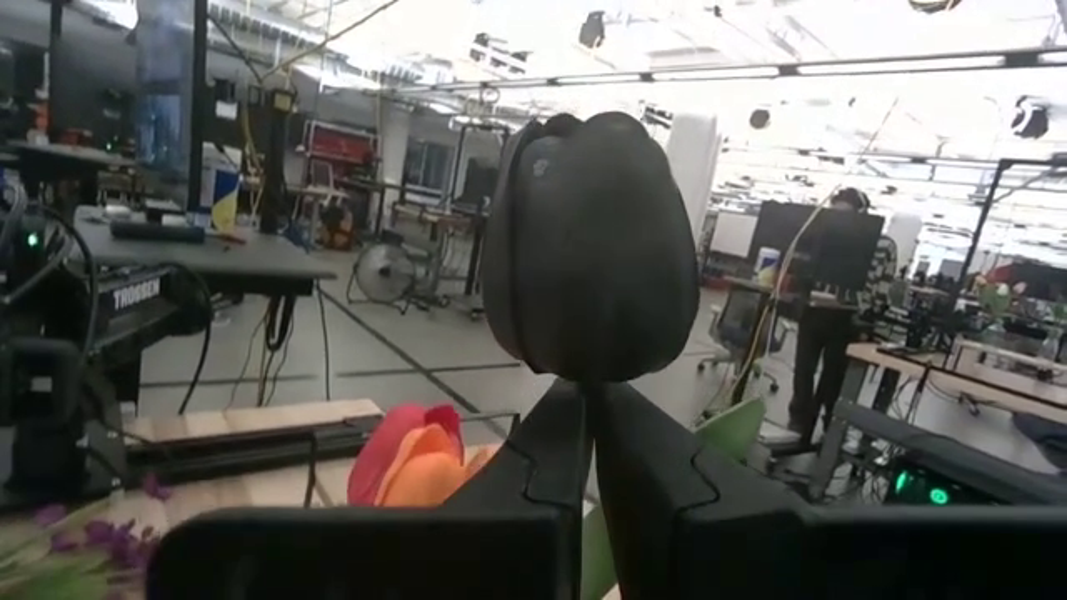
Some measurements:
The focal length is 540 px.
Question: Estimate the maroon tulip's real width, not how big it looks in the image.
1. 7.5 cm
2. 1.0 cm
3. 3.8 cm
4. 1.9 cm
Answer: 3

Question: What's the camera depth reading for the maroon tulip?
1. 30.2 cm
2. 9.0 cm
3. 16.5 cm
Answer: 2

